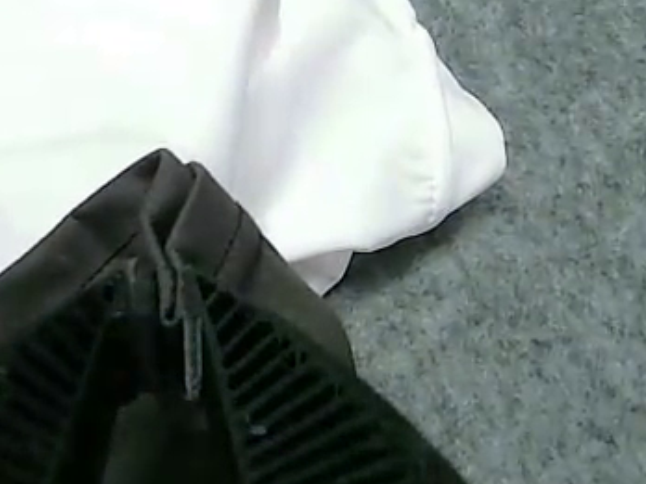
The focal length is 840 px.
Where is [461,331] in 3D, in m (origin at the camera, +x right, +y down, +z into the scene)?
(0.036, 0.023, 0.235)

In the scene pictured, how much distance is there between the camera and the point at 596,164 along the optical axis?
26.5 cm

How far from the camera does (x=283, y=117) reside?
0.213 metres

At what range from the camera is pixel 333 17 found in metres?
0.229

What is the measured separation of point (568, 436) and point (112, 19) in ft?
0.511

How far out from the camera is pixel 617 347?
9.65 inches

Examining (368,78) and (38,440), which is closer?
(38,440)

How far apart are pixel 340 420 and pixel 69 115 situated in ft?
0.376

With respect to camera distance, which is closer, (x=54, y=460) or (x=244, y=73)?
(x=54, y=460)

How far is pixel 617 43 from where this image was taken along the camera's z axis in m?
0.285

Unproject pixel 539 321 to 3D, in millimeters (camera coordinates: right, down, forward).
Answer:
(57, 21, 242)

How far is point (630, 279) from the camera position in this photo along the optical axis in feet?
0.831

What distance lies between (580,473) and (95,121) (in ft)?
0.487

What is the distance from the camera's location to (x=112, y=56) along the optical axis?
192mm

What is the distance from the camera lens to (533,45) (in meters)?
0.277

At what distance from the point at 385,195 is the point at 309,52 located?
1.68 inches

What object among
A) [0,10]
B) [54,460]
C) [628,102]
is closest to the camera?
[54,460]

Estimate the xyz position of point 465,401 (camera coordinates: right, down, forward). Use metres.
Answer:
(0.035, 0.040, 0.228)

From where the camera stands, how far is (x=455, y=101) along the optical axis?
0.791 feet

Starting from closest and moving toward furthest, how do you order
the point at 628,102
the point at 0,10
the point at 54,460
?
the point at 54,460
the point at 0,10
the point at 628,102

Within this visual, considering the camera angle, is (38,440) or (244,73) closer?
(38,440)

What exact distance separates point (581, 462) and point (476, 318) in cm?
4.2
